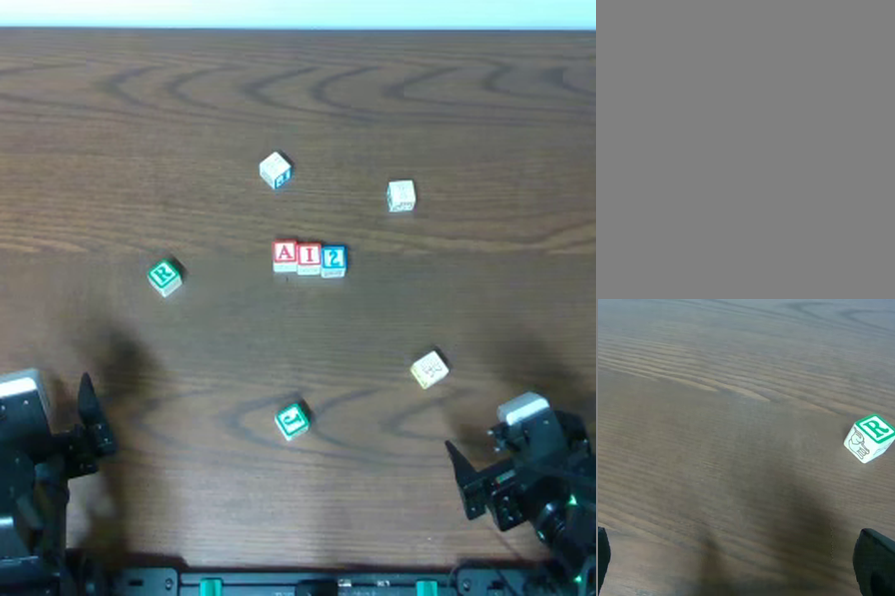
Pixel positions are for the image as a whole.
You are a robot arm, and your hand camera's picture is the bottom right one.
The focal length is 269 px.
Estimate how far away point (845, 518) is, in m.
0.222
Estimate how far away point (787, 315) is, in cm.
43.2
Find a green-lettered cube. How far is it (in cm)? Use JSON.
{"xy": [872, 438], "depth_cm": 23.6}
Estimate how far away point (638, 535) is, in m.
0.208
